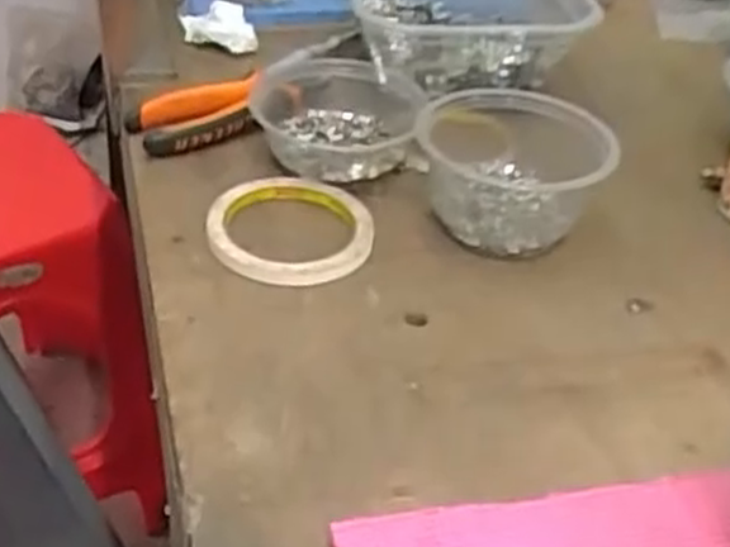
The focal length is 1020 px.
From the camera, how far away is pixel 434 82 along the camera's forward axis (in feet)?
2.343

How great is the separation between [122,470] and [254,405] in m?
0.719

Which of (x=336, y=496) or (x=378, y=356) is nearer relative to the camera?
(x=336, y=496)

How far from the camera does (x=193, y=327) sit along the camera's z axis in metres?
0.536

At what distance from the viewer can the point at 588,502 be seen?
45.3 cm

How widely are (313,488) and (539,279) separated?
203 millimetres

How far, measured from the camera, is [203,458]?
1.542 feet

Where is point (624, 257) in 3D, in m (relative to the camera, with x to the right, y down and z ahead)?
(0.153, -0.010, 0.619)

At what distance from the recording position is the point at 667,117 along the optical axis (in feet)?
2.574

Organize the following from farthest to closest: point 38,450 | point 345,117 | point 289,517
1. point 38,450
2. point 345,117
3. point 289,517

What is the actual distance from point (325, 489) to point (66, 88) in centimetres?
136.0

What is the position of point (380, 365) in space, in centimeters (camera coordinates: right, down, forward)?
(0.7, 4.6, 52.1)

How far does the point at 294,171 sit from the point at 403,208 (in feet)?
0.242

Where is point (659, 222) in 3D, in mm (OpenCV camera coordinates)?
(182, -33, 648)

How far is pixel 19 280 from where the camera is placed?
101.3 centimetres

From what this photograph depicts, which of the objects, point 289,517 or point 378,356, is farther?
point 378,356

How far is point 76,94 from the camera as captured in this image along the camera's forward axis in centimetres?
166.2

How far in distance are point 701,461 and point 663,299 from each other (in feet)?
0.375

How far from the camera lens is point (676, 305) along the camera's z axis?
583 mm

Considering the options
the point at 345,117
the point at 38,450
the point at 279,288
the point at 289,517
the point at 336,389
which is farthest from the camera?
the point at 38,450

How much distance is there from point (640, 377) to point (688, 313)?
0.070m

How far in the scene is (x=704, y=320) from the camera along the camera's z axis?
1.882 ft
